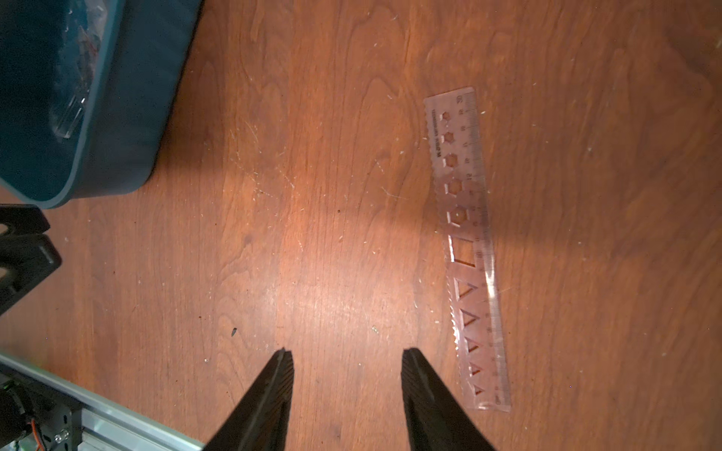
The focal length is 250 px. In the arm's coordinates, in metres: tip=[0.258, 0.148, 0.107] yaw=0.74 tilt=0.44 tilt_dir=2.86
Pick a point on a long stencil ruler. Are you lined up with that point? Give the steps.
Long stencil ruler: pixel (452, 115)
Going straight down, the gripper lands at: (385, 282)
Error right in the image ≈ 0.043 m
Error up in the image ≈ 0.111 m
Image right, in the arm's axes = (cos(yaw), sin(yaw)) = (cos(0.74), sin(0.74)) = (0.738, 0.674)
Image up, in the arm's axes = (-sin(yaw), cos(yaw)) = (-0.674, 0.738)
Move = error right · image right + error up · image up = 0.043 · (0.738, 0.674) + 0.111 · (-0.674, 0.738) = (-0.043, 0.111) m
Goal = tip + move = (0.258, 0.148) + (-0.043, 0.111) = (0.215, 0.259) m
Length of the move = √((-0.043)² + 0.111²) = 0.119 m
Lined up (within 0.02 m)? 0.119 ≥ 0.02, so no
